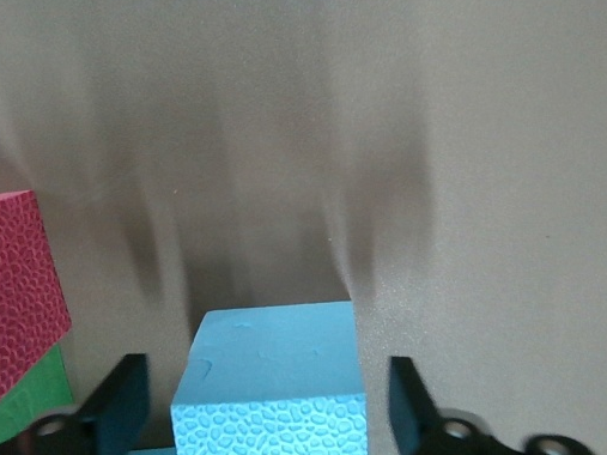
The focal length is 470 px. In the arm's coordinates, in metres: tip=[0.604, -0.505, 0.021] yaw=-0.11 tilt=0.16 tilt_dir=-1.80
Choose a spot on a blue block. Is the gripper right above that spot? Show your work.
Blue block: at (275, 400)
Spot straight below the gripper: (268, 387)
Gap right in the image ~ 0.006 m
Gap up in the image ~ 0.020 m (measured parallel to the ground, though from here the point appears below the landing spot)
Image right, in the arm's axes = (cos(yaw), sin(yaw)) = (cos(-0.11), sin(-0.11)) = (0.994, -0.110)
Image up, in the arm's axes = (-sin(yaw), cos(yaw)) = (0.110, 0.994)
Move = gap right * image right + gap up * image up = 0.006 * (0.994, -0.110) + 0.020 * (0.110, 0.994) = (0.008, 0.019) m
Target = tip + move = (0.604, -0.505) + (0.008, 0.019) = (0.612, -0.486) m
Distance to move = sqrt(0.008**2 + 0.019**2) = 0.021 m
Lined up (within 0.02 m)? 0.021 >= 0.02, so no
